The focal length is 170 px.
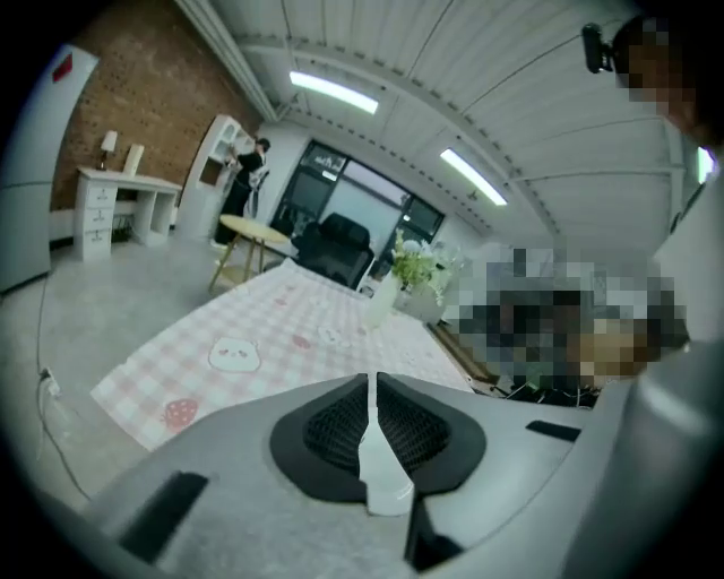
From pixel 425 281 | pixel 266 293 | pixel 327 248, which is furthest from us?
pixel 327 248

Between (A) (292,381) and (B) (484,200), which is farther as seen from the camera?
(B) (484,200)

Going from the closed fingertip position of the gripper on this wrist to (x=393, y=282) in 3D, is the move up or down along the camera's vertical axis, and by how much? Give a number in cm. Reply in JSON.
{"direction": "up", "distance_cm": 8.0}

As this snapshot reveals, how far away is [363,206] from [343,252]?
297.8 centimetres

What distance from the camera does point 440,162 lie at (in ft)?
8.229

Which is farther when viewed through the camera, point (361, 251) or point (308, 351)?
point (361, 251)

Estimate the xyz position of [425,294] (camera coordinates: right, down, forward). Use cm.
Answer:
(128.3, 9.2, 371.0)

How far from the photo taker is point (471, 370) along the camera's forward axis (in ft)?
8.313

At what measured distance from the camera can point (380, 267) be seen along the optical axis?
13.502 ft

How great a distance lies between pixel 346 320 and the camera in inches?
20.72

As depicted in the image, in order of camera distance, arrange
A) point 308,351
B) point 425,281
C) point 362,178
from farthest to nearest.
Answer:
point 362,178, point 425,281, point 308,351

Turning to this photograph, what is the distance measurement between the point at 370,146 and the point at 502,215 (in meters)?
3.104

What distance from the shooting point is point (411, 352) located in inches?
20.88

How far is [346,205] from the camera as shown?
3.552m

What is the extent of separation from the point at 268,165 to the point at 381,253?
3.130m

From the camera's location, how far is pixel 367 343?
46.1cm

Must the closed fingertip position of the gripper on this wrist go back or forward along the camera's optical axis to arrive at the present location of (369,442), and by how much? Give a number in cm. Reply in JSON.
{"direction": "forward", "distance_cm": 8.3}

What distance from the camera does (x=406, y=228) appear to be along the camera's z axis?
3.924m

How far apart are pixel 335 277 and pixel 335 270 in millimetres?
48

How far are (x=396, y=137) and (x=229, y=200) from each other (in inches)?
116.80

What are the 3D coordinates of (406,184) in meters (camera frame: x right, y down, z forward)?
(0.843, -2.324, 3.378)

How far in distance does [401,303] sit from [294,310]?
3.452 metres

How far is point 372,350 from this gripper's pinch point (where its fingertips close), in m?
0.349

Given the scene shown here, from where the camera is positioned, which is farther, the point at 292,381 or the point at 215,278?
the point at 215,278

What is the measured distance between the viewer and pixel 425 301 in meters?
3.758

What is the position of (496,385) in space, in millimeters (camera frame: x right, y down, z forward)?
(2172, 1614, 2303)

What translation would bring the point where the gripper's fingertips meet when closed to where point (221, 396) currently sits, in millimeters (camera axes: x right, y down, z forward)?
(-191, 79, 44)
